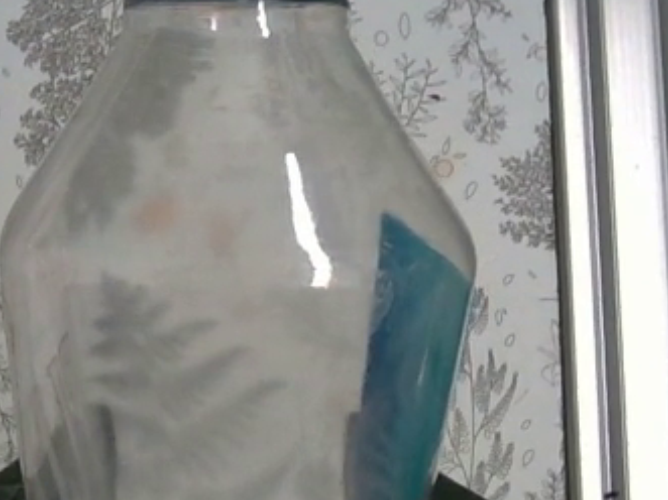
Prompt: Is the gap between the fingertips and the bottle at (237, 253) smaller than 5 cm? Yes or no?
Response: no

